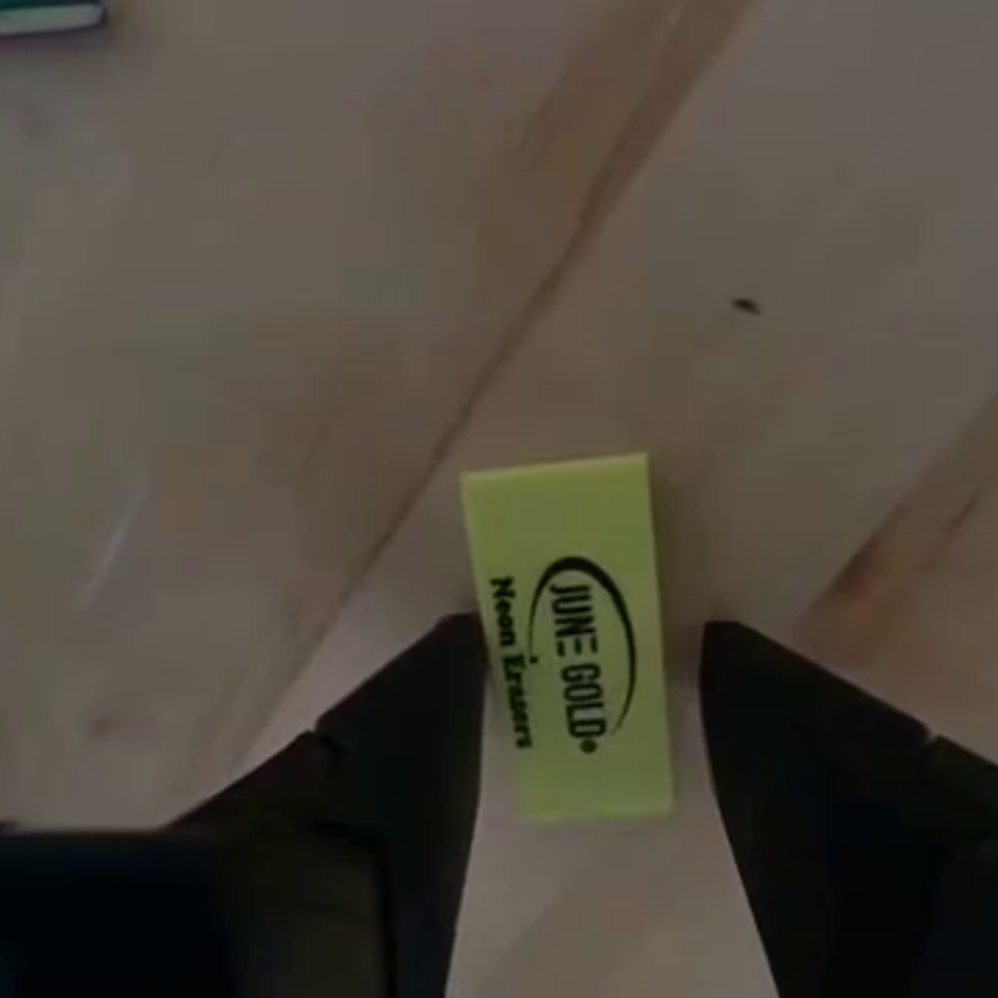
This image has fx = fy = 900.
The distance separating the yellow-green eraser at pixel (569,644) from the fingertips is 6 mm.
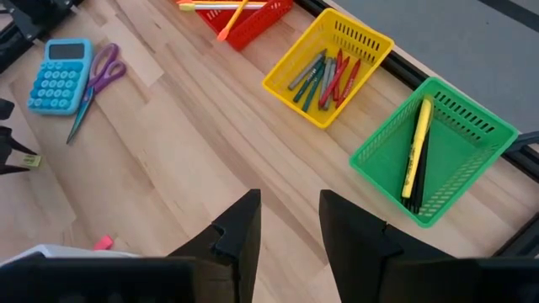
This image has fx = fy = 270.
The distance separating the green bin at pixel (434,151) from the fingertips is 330 mm.
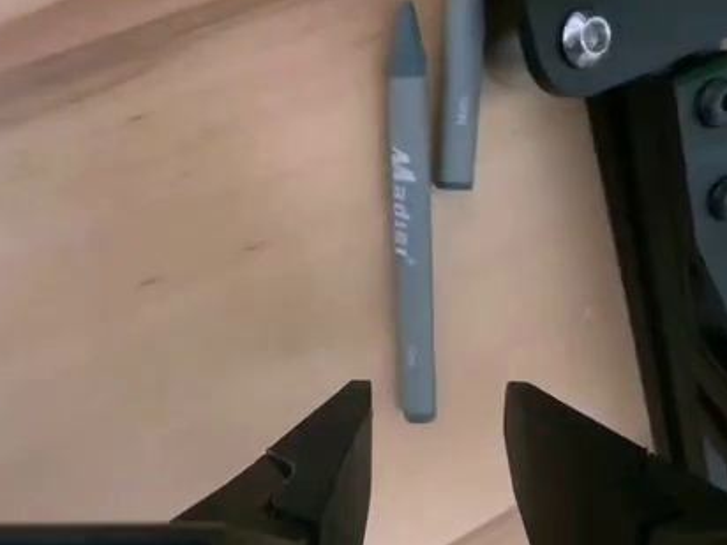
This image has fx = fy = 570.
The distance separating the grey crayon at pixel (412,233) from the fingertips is 33 mm.
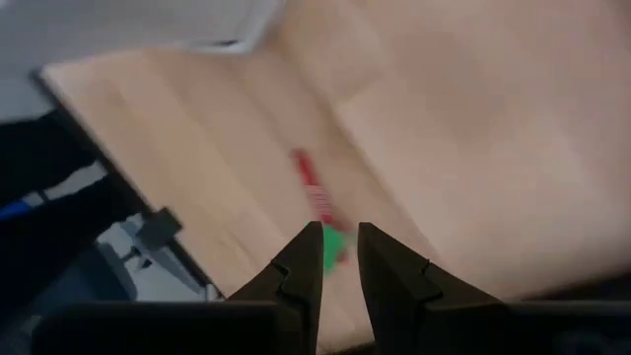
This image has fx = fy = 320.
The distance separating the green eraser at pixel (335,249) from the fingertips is 124 mm.
